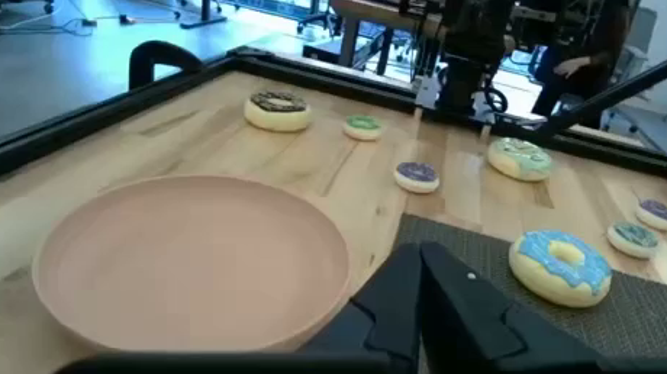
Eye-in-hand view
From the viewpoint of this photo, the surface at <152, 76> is 68 centimetres away.
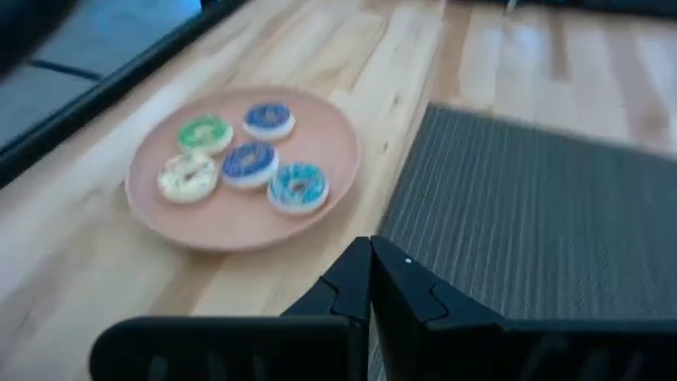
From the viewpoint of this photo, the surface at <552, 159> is 32 centimetres away.
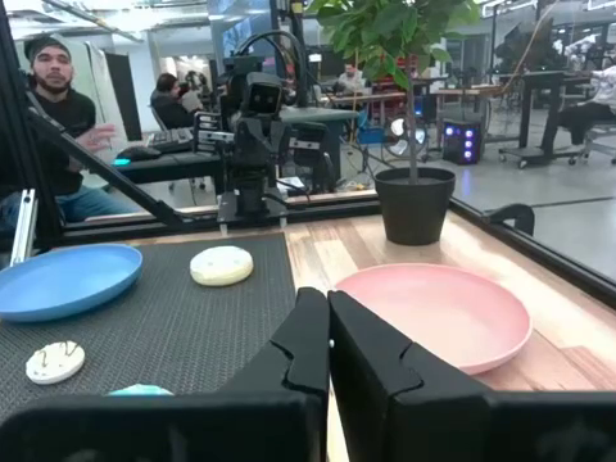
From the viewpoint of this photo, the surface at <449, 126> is 390 centimetres away.
